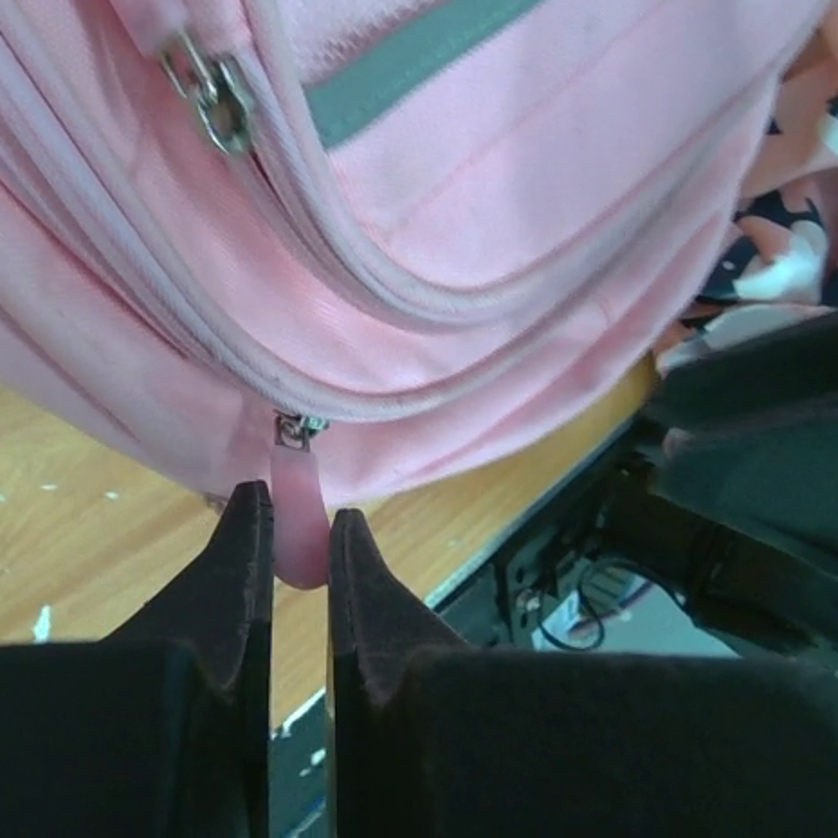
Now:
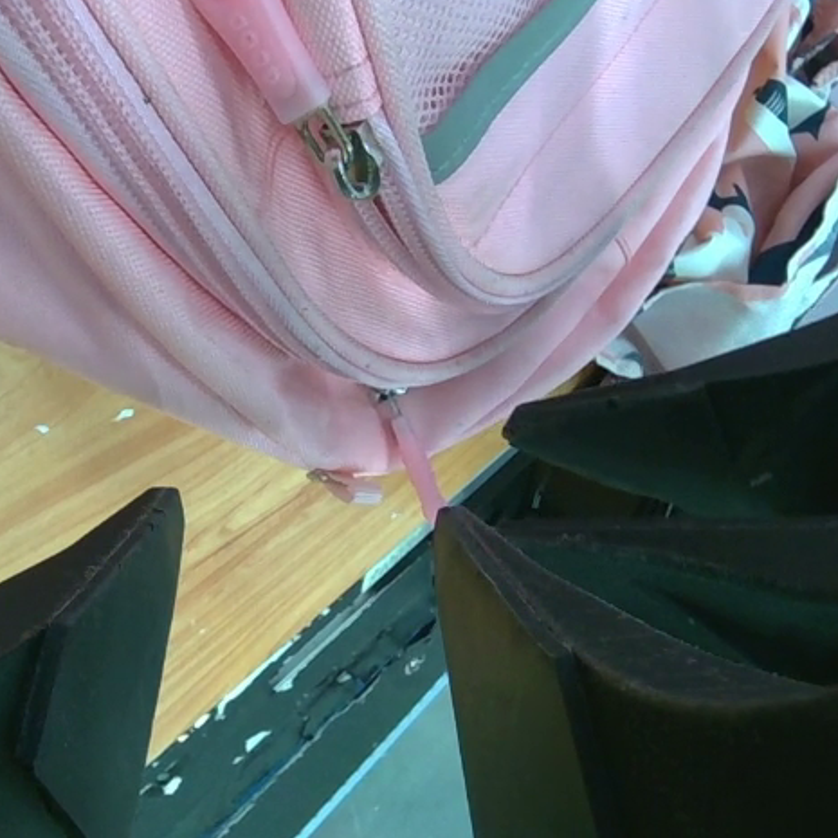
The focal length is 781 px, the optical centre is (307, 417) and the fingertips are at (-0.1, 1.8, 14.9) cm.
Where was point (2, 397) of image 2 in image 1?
[74, 471]
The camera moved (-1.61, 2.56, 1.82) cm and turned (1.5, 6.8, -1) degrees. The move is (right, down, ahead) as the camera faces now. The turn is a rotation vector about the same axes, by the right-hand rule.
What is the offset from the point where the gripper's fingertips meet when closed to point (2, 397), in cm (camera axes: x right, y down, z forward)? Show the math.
Match in image 1: (74, 471)
Lens distortion: small
Corrected for the turn = (74, 471) rotated by (-1.5, -6.8, 1) degrees = (-33, 489)
Disparity in y = 489 - 397 = 92 px
Pixels from centre = 489 - 417 = 72 px
Depth = (focal length * move down - pixels from centre * move ahead) / disparity = (781 * 2.56 - 72 * 1.82) / 92 = (1999.36 - 131.04) / 92 = 1868.32 / 92 = 20.3 cm
Right of the camera = (x - centre x) * depth / focal length = (2 - 307) * 20.3 / 781 = -7.9 cm
Down from the camera = (y - centre y) * depth / focal length = (397 - 417) * 20.3 / 781 = -0.5 cm
From the fingertips = (right, down, depth) - fingertips = (-7.9, -0.5, 20.3) - (-0.1, 1.8, 14.9) = (-7.8, -2.3, 5.4) cm
If I closed now, would that point be between the fingertips? no
